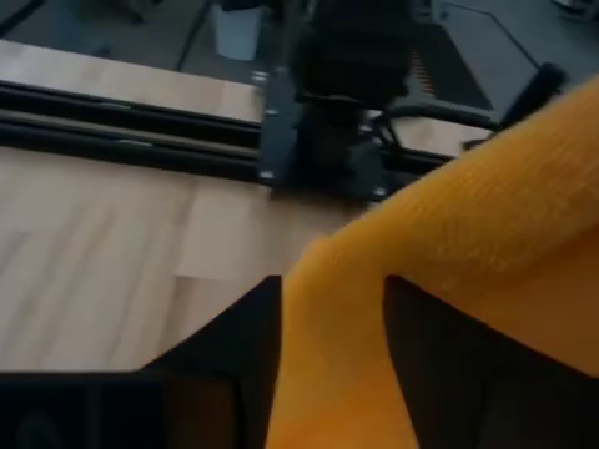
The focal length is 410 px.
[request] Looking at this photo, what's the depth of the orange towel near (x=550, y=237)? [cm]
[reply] Approximately 9.6cm
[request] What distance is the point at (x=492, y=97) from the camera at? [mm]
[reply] Approximately 2676mm
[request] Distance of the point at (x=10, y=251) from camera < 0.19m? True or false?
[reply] False
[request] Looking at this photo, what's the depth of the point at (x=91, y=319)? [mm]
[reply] Approximately 266mm
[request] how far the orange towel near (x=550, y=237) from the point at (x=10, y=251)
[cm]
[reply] Approximately 33.0cm
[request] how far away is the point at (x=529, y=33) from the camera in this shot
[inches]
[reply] Approximately 148.4in
